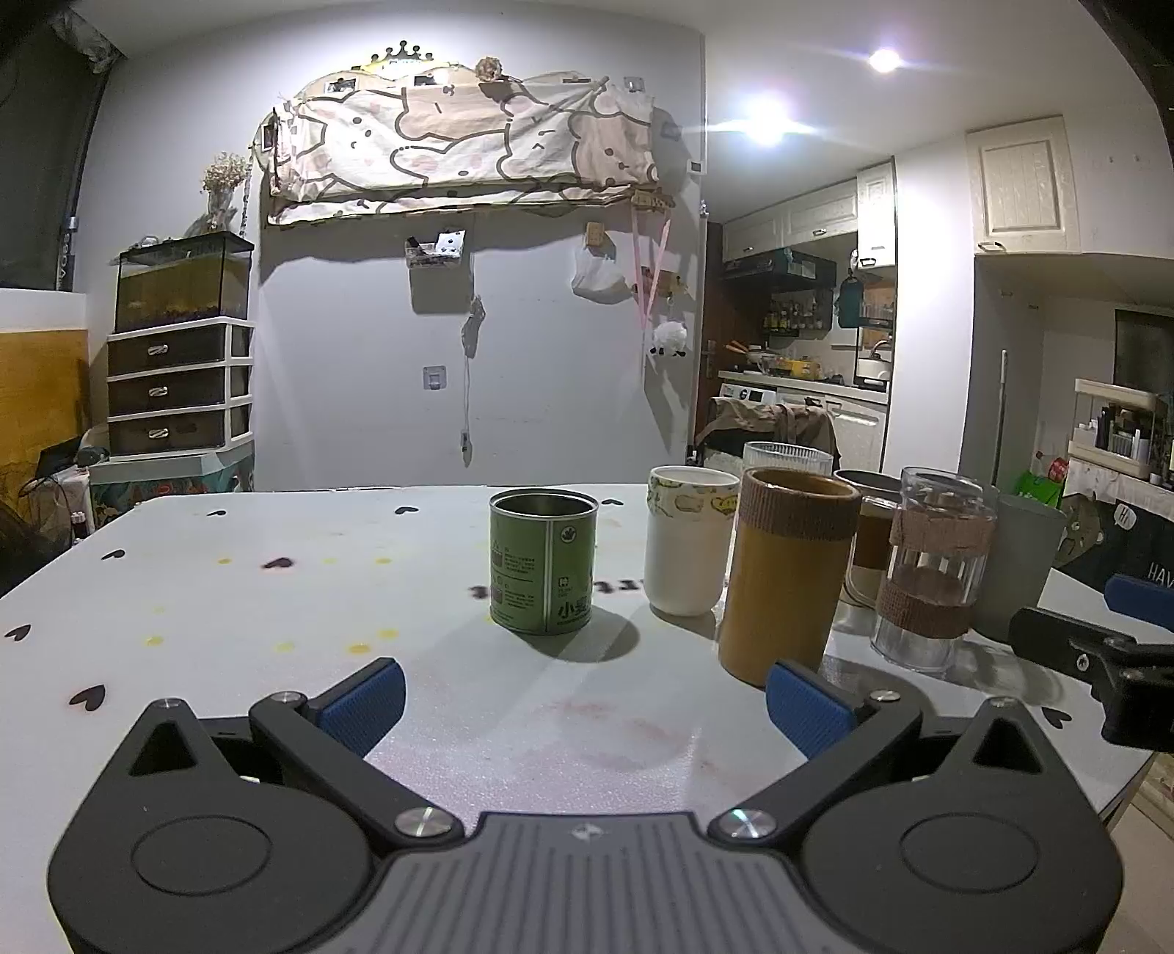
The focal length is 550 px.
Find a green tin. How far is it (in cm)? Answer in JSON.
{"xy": [544, 562], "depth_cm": 34.3}
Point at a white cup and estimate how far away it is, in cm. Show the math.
Location: (690, 540)
Opposite edges: (676, 616), (696, 467)
Size in the image = √((696 - 676)² + (616 - 467)²) = 150 px
Real size ≈ 10.9 cm
Distance = focal length × real size / size in the image = 550 × 10.9 / 150 = 40.0 cm
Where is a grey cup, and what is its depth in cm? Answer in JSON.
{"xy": [1024, 566], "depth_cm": 33.0}
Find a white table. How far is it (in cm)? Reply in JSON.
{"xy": [257, 588], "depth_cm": 39.0}
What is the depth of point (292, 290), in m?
1.071
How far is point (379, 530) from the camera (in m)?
0.543
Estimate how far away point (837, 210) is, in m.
2.105
